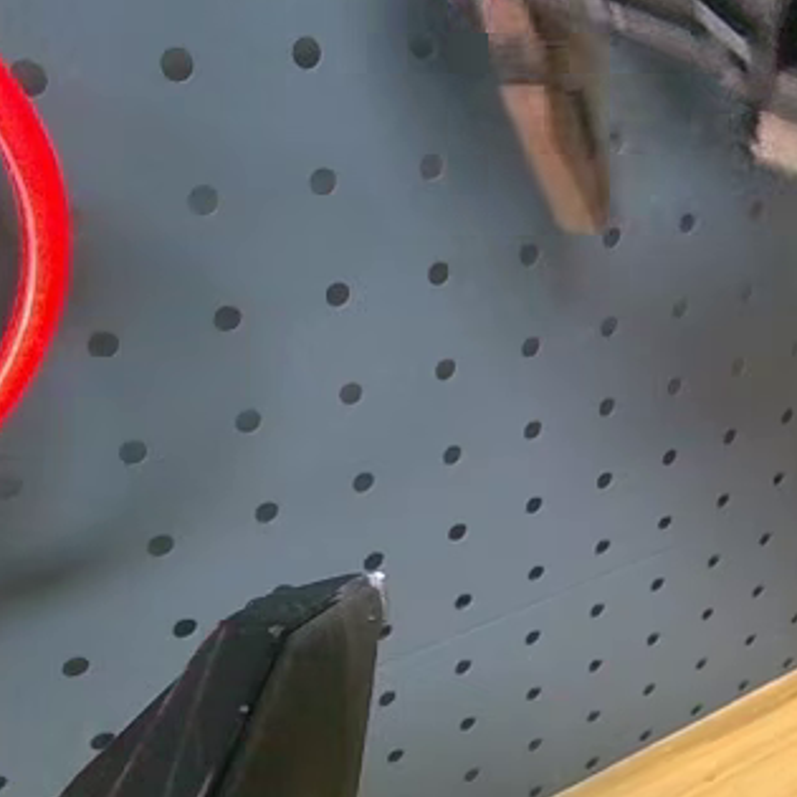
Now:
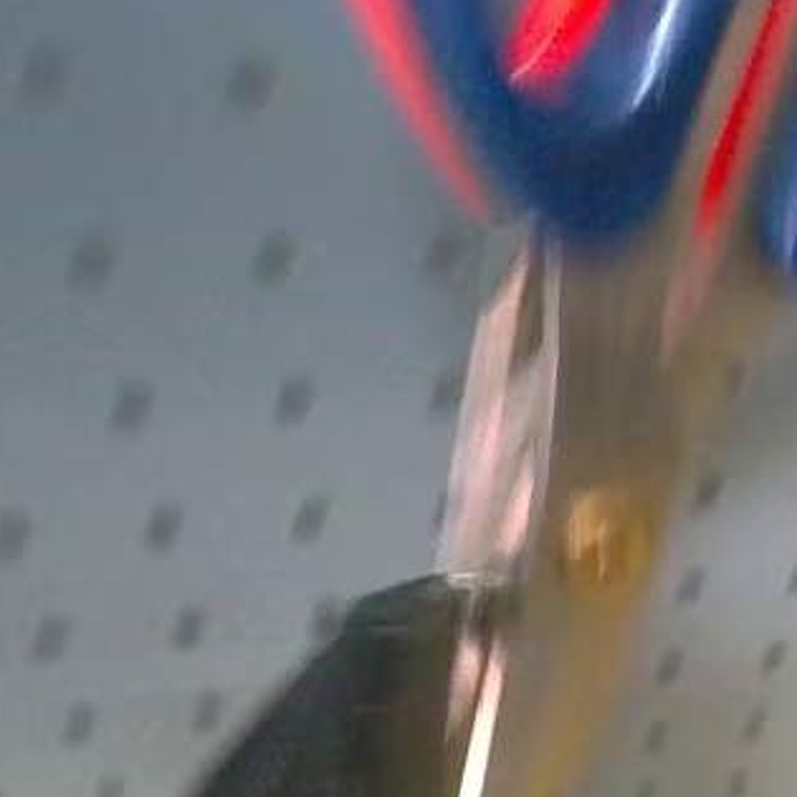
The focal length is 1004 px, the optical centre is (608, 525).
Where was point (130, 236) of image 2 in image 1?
out of view
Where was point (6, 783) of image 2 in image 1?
out of view
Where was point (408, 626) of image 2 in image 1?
on the gripper
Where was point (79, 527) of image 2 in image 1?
out of view
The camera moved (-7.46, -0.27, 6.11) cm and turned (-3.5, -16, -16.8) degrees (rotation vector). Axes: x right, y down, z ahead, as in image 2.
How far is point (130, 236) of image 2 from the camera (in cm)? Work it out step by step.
In image 1: out of view, so can't triangulate
Estimated depth ≈ 13.8 cm
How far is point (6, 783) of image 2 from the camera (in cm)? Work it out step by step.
In image 1: out of view, so can't triangulate
Estimated depth ≈ 20.8 cm
